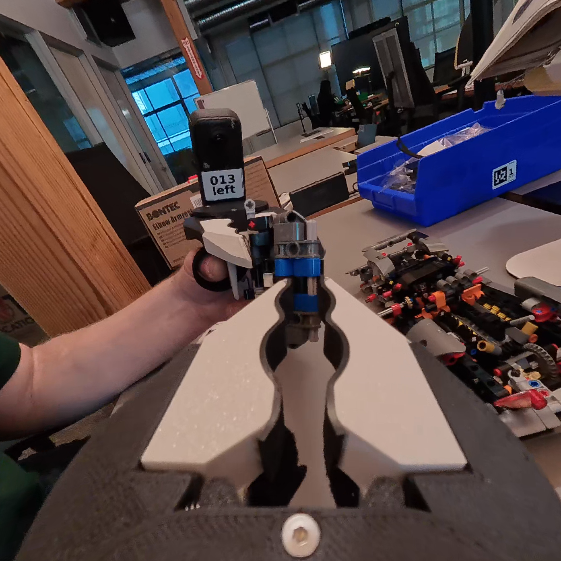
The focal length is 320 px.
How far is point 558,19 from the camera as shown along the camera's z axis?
249mm

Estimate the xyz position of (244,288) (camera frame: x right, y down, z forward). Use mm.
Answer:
(-28, 9, 270)

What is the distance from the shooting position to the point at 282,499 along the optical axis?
0.202 m

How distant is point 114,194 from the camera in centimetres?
125.4

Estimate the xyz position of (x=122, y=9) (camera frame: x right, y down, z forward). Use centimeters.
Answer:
(-226.1, -387.8, 535.6)

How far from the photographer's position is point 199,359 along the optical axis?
0.289 ft

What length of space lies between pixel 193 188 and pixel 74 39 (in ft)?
17.186

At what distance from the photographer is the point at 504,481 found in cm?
5.4

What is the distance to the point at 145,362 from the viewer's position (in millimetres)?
378

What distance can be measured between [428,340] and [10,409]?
42.7cm

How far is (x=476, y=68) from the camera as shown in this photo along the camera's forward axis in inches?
15.24

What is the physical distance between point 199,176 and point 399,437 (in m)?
0.316

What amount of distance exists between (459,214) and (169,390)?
1.737 feet

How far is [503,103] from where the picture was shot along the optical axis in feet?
1.117

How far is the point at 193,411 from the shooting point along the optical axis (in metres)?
0.073

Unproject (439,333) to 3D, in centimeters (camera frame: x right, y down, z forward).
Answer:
(11.5, 4.0, 22.2)
